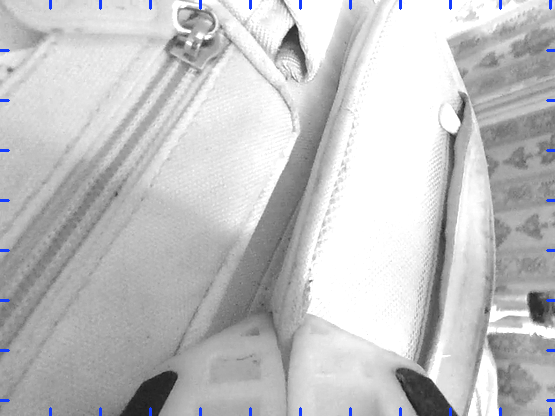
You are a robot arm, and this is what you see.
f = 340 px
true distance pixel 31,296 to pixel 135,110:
4.1 centimeters
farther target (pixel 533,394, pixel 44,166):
pixel 533,394
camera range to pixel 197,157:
8.1 centimeters
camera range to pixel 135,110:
7.2 centimeters
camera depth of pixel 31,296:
6.1 centimeters
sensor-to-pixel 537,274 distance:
61.6 centimeters
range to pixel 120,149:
7.0 centimeters
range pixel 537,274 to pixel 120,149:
75.8 centimeters
